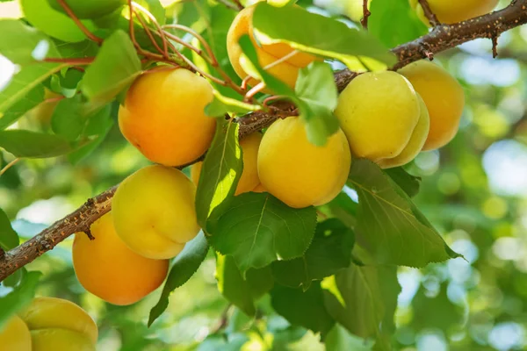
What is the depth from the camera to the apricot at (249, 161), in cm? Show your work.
Edges: (190, 169), (257, 169)
Real size across the line of sight ≈ 3.2 cm
Size in pixels = 257 - 190 = 67 px
Focal length ≈ 1160 px
Distance = focal length · real size / size in pixels = 1160 · 3.2 / 67 = 55.4 cm
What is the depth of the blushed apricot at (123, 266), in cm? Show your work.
Edges: (77, 233), (149, 293)
Real size across the line of sight ≈ 4.6 cm
Size in pixels = √((149 - 77)² + (293 - 233)²) = 94 px
Distance = focal length · real size / size in pixels = 1160 · 4.6 / 94 = 56.8 cm
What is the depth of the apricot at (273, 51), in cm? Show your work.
Edges: (229, 28), (295, 82)
Real size across the line of sight ≈ 3.9 cm
Size in pixels = √((295 - 229)² + (82 - 28)²) = 85 px
Distance = focal length · real size / size in pixels = 1160 · 3.9 / 85 = 53.2 cm
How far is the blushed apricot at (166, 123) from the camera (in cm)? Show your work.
Edges: (166, 68), (166, 166)
Real size across the line of sight ≈ 4.3 cm
Size in pixels = 166 - 68 = 98 px
Distance = focal length · real size / size in pixels = 1160 · 4.3 / 98 = 50.9 cm
